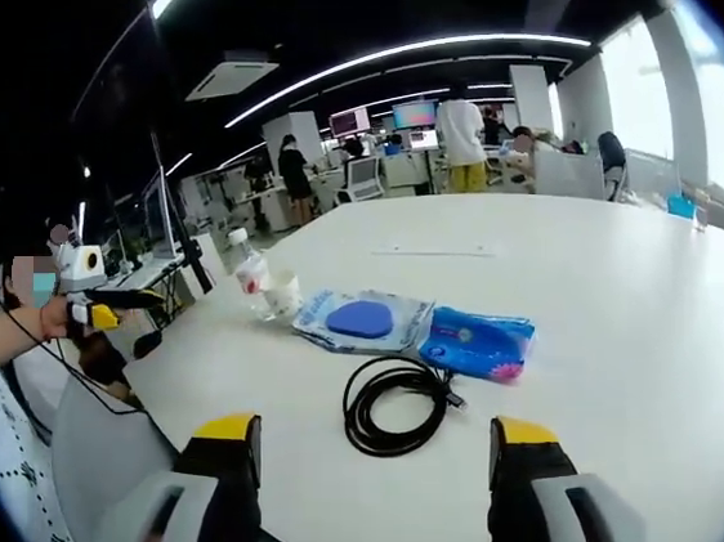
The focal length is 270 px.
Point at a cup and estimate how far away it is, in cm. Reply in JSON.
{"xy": [280, 291], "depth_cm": 41.5}
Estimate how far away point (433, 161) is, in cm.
346.0
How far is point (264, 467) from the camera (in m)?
0.237
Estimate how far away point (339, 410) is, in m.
0.293
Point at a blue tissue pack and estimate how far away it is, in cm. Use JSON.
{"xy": [476, 345], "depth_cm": 31.5}
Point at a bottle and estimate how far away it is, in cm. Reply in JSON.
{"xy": [249, 265], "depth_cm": 43.5}
